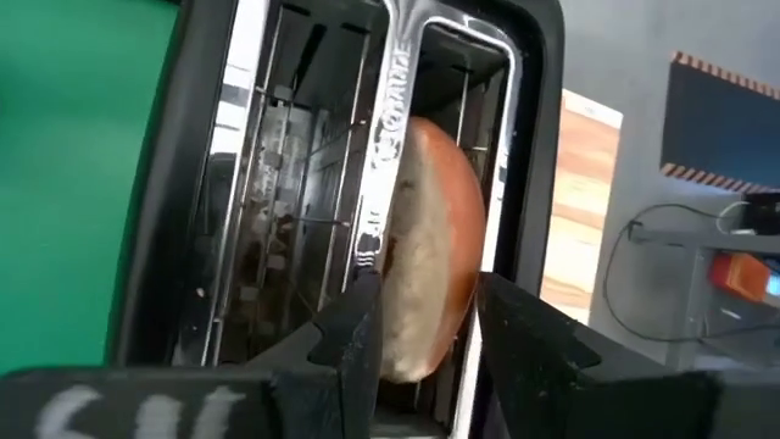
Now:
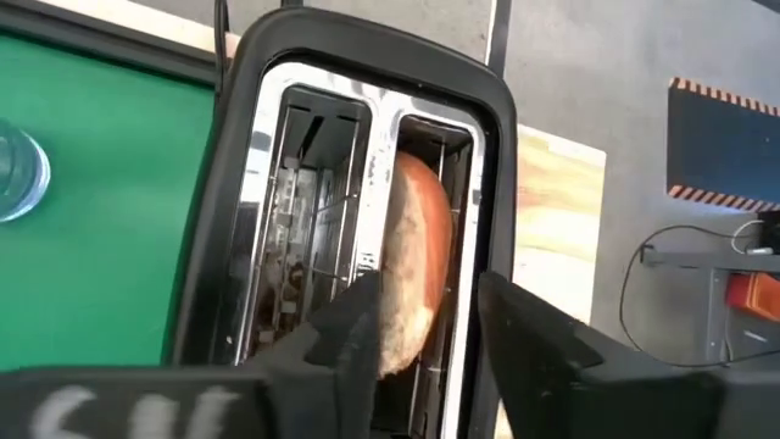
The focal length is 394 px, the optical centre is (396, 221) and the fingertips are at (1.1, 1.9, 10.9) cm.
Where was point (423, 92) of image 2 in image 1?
out of view
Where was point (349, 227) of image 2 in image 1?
[353, 167]
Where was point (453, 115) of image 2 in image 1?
[487, 27]
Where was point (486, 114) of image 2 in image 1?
[528, 28]
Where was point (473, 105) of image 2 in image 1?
[511, 18]
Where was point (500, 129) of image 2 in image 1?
[544, 50]
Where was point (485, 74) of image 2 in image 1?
out of view
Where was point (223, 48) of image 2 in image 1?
out of view
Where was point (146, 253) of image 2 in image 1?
[94, 210]
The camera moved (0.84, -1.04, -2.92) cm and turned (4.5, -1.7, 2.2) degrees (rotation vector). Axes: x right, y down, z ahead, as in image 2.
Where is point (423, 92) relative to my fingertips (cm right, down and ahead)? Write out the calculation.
Match in image 1: out of view, so can't triangulate
Depth by eye: about 16.0 cm
Right of the camera = (x - centre x) * depth / focal length = (423 - 396) * 16.0 / 394 = 1.1 cm
Down from the camera = (y - centre y) * depth / focal length = (92 - 221) * 16.0 / 394 = -5.2 cm
From the fingertips = (right, down, depth) - fingertips = (1.1, -5.2, 16.0) - (1.1, 1.9, 10.9) = (0.0, -7.1, 5.1) cm
Would closing now pinch that exact spot? no
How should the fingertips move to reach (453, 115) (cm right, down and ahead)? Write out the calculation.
Match in image 1: (487, 27)
Lens distortion: small
Without the rotation = (487, 27) rotated by (-4.5, 1.7, -2.2) degrees = (489, 59)
Shift in y = 59 - 115 = -56 px
Pixels from centre = 59 - 221 = -162 px
Depth = (focal length * move down - pixels from centre * move ahead) / shift = (394 * (-1.04) - (-162) * (-2.92)) / (-56) = (-409.76 - 473.04) / (-56) = -882.8 / (-56) = 15.8 cm
Right of the camera = (x - centre x) * depth / focal length = (453 - 396) * 15.8 / 394 = 2.3 cm
Down from the camera = (y - centre y) * depth / focal length = (115 - 221) * 15.8 / 394 = -4.3 cm
From the fingertips = (right, down, depth) - fingertips = (2.3, -4.3, 15.8) - (1.1, 1.9, 10.9) = (1.2, -6.2, 4.9) cm
Would closing now pinch that exact spot? no
